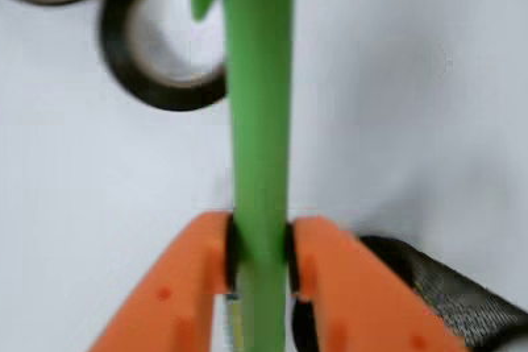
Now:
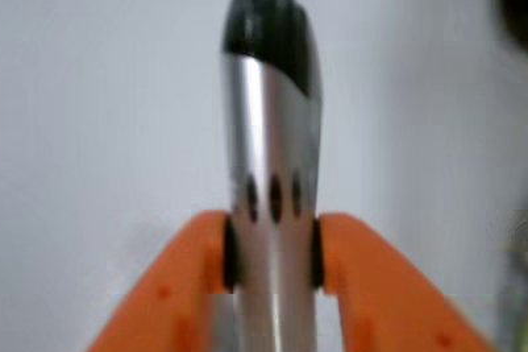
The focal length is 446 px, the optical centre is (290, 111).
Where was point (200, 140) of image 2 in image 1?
out of view
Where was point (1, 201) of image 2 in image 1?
out of view
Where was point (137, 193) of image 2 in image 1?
out of view
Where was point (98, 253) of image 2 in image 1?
out of view
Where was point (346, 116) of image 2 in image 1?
out of view
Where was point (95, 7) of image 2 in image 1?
out of view
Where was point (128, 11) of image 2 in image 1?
out of view
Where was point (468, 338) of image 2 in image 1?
on the gripper
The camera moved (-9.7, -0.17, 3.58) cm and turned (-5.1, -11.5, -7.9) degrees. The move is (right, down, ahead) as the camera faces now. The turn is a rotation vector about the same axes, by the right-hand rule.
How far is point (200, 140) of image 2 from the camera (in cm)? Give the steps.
Match in image 1: out of view, so can't triangulate
Depth ~ 14.5 cm
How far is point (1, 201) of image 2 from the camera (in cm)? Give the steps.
Match in image 1: out of view, so can't triangulate
Depth ~ 13.7 cm
